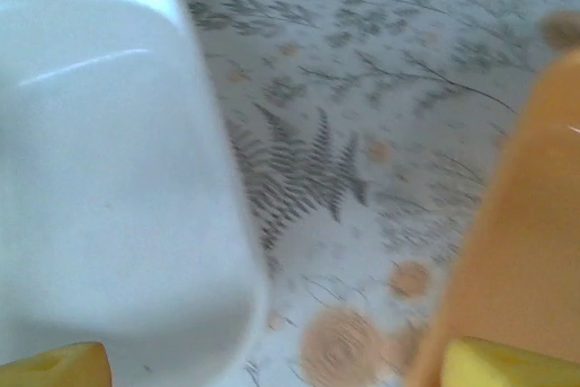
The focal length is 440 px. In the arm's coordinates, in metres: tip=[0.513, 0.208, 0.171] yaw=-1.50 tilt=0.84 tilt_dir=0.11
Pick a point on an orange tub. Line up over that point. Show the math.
Orange tub: at (550, 251)
Spot straight below the gripper: (290, 372)
Error right in the image ≈ 0.149 m
Error up in the image ≈ 0.060 m
Image right, in the arm's axes = (cos(yaw), sin(yaw)) = (cos(-1.50), sin(-1.50)) = (0.071, -0.997)
Image up, in the arm's axes = (-sin(yaw), cos(yaw)) = (0.997, 0.071)
Move = error right × image right + error up × image up = 0.149 × (0.071, -0.997) + 0.060 × (0.997, 0.071) = (0.070, -0.144) m
Goal = tip + move = (0.513, 0.208) + (0.070, -0.144) = (0.583, 0.064) m
Distance to move = √(0.070² + (-0.144)²) = 0.160 m
Already lined up (within 0.02 m)? 0.160 ≥ 0.02, so no
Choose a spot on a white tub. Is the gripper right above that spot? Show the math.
White tub: at (65, 184)
Spot straight below the gripper: (290, 372)
Error right in the image ≈ -0.135 m
Error up in the image ≈ 0.111 m
Image right, in the arm's axes = (cos(yaw), sin(yaw)) = (cos(-1.50), sin(-1.50)) = (0.071, -0.997)
Image up, in the arm's axes = (-sin(yaw), cos(yaw)) = (0.997, 0.071)
Move = error right × image right + error up × image up = -0.135 × (0.071, -0.997) + 0.111 × (0.997, 0.071) = (0.101, 0.142) m
Goal = tip + move = (0.513, 0.208) + (0.101, 0.142) = (0.614, 0.350) m
Distance to move = √(0.101² + 0.142²) = 0.174 m
Lined up (within 0.02 m)? 0.174 ≥ 0.02, so no
